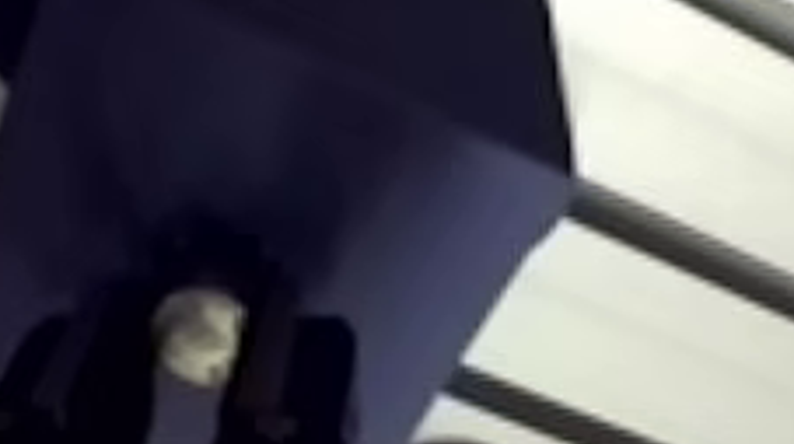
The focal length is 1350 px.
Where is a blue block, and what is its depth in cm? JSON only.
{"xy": [288, 85], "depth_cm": 17.5}
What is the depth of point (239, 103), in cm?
17.6
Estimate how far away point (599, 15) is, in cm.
24.4
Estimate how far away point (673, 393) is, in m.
0.284
